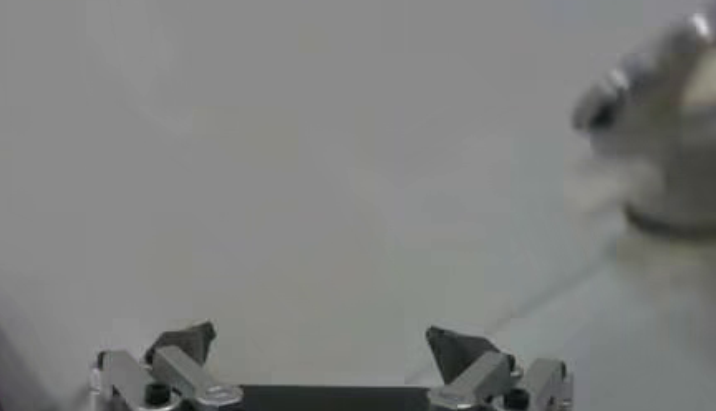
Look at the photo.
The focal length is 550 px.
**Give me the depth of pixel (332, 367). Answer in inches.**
27.1 in

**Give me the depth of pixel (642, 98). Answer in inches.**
17.8 in

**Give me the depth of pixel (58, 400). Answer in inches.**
27.6 in

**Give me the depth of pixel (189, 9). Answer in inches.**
24.7 in

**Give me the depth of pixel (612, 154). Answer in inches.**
13.8 in

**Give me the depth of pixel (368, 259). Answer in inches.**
26.4 in

